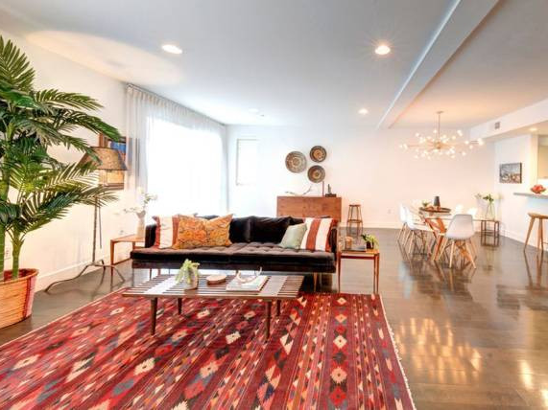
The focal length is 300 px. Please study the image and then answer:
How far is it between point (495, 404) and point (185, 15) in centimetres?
366

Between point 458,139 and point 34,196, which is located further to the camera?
point 458,139

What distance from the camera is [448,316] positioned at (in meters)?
2.87

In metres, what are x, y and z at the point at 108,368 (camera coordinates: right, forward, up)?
(-1.11, 1.97, -1.10)

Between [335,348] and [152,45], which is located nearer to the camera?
[335,348]

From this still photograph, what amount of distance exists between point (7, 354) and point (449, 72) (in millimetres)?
5405

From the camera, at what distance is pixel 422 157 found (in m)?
8.02

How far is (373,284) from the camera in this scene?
3651 millimetres

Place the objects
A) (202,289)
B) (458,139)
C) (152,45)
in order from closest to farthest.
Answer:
1. (202,289)
2. (152,45)
3. (458,139)

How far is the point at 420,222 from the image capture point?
5.66 meters

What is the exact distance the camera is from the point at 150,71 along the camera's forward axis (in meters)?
4.05

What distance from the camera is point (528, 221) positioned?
20.9 feet

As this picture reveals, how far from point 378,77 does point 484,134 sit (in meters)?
4.70

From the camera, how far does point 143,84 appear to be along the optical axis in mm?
4638

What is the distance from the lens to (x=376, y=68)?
3.82 meters

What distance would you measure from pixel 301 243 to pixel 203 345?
1.81 metres

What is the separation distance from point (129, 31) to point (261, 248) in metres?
2.76

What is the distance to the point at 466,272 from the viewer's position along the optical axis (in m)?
4.29

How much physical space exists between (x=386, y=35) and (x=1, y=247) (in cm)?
406

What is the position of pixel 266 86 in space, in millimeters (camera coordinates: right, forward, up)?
(-123, 4687, 1878)

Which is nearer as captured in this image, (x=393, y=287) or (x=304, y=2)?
(x=304, y=2)

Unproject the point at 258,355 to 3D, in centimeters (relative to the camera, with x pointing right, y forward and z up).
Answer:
(-11, 214, -110)

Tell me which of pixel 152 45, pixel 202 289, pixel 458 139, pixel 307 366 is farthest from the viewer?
pixel 458 139
